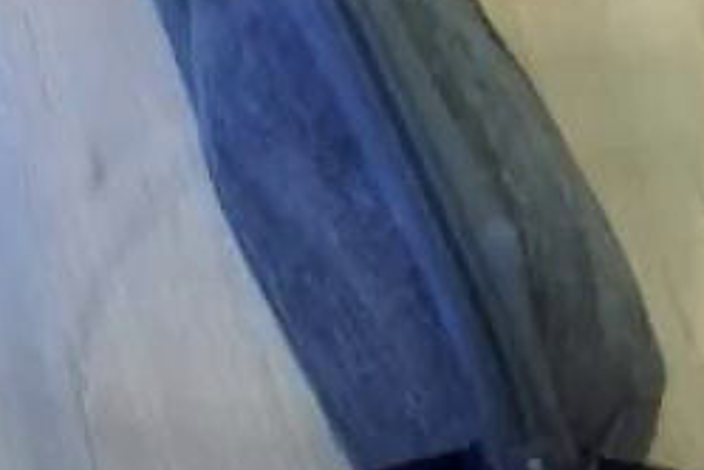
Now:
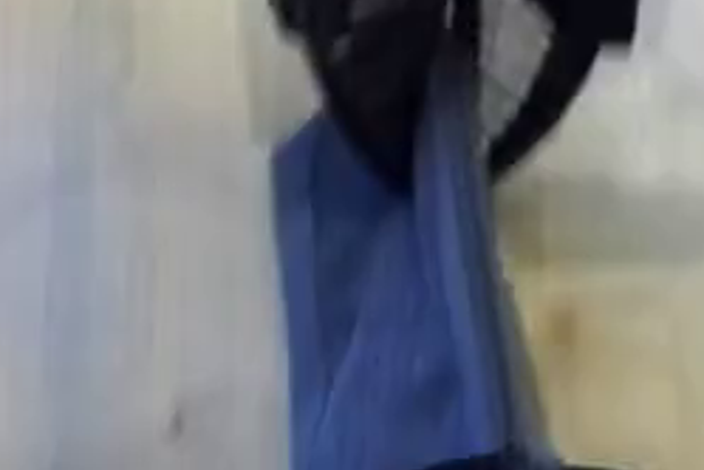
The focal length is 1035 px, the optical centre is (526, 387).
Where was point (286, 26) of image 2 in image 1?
out of view
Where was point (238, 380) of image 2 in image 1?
[150, 111]
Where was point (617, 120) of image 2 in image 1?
out of view
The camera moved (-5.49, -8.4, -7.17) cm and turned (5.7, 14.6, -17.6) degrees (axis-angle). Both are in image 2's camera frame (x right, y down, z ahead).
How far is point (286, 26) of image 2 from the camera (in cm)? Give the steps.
Match in image 1: out of view, so can't triangulate
Depth by eye ≈ 24.0 cm
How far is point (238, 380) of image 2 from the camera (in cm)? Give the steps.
Match in image 1: (150, 111)
Lens distortion: small
Without the rotation = (150, 111) rotated by (-5.7, -14.6, 17.6) degrees = (-64, 39)
Shift in y = 39 - 380 = -341 px
Pixels from centre = 39 - 387 = -348 px
Depth = (focal length × move down - pixels from centre × move ahead) / shift = (1035 × (-8.4) - (-348) × (-7.17)) / (-341) = (-8694 - 2495.16) / (-341) = -11189.16 / (-341) = 32.8 cm
